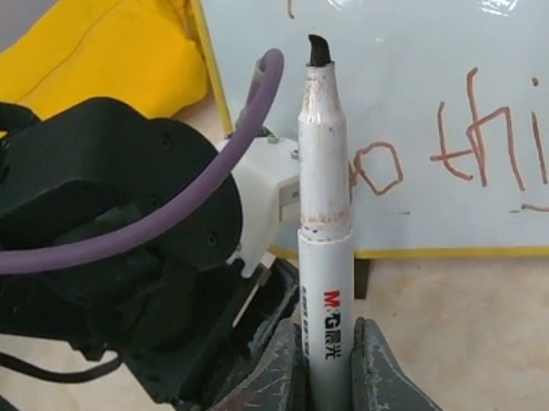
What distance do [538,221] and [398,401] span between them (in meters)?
0.28

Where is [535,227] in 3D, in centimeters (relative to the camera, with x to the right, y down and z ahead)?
(14.8, 1.2, 34.1)

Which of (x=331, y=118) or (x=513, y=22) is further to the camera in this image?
(x=513, y=22)

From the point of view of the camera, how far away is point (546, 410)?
32.3cm

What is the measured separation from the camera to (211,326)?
0.31m

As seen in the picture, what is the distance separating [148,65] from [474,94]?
328 mm

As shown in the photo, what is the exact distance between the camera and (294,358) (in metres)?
0.12

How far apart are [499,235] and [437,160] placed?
0.189ft

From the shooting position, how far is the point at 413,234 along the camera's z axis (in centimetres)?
37.6

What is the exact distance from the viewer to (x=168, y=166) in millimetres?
225

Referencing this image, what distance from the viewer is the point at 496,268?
14.96 inches

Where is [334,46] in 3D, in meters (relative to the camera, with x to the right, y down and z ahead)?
(0.034, -0.088, 0.353)

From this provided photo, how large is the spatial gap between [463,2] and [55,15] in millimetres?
527

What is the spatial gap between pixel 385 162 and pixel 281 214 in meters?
0.08

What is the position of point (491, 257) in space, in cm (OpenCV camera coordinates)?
(13.0, 3.1, 36.0)

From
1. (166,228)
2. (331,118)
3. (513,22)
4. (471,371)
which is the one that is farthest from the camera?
(471,371)

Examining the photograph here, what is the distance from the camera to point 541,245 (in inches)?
13.51

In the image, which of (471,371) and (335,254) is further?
(471,371)

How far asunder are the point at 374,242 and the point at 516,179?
9.7 cm

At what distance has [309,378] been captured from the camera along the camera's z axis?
10.4cm

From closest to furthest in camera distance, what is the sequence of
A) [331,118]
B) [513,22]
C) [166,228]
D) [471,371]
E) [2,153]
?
[331,118]
[166,228]
[2,153]
[513,22]
[471,371]

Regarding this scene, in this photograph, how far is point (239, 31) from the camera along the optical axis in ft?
1.23

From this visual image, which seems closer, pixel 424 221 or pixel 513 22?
pixel 513 22
